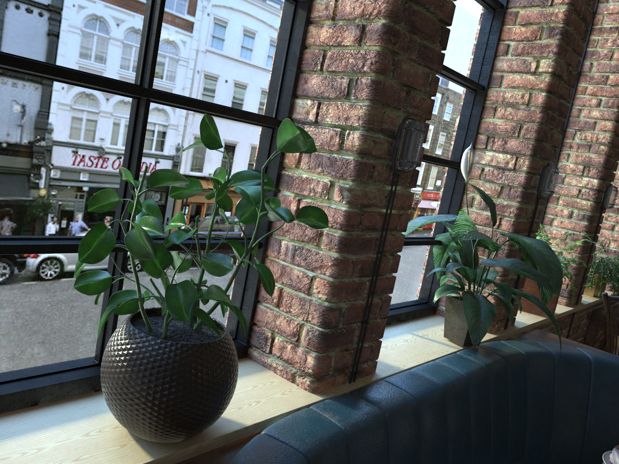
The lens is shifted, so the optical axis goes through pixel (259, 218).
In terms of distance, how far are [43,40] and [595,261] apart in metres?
3.68

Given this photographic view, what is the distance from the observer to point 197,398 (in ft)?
3.26

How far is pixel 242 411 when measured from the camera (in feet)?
4.05

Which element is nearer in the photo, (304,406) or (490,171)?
(304,406)

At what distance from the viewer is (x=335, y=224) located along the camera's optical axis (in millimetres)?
1349

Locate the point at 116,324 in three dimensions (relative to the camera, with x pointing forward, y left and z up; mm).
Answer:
(1225, 327, -245)

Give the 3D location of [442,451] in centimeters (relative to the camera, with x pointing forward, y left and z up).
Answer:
(155, -54, -68)

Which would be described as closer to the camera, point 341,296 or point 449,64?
point 341,296

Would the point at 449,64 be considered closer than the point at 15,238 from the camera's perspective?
No

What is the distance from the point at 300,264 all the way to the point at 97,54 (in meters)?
0.72

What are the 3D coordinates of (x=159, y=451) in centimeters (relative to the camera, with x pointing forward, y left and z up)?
(102, 19, -45)

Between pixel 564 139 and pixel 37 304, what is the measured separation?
315 centimetres

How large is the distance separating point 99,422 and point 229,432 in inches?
10.6

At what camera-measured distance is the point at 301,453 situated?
1.12 m

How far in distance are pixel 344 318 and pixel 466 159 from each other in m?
0.85

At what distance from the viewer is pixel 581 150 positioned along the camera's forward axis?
10.2 ft

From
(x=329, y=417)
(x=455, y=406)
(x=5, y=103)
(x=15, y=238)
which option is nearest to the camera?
(x=5, y=103)

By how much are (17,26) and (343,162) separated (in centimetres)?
78

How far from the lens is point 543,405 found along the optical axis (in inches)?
82.7

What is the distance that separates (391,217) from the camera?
57.8 inches

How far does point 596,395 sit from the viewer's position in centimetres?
216

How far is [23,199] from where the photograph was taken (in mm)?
1039

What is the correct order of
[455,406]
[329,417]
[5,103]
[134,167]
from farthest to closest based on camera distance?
1. [455,406]
2. [329,417]
3. [134,167]
4. [5,103]
